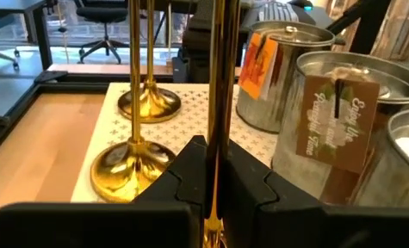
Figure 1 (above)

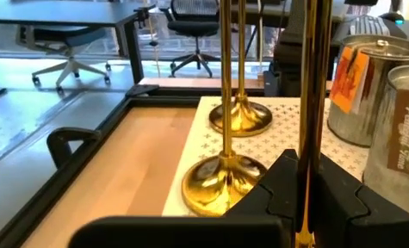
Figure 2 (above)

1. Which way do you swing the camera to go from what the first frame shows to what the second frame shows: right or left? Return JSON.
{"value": "left"}
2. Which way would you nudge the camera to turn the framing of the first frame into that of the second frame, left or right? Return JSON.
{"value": "left"}
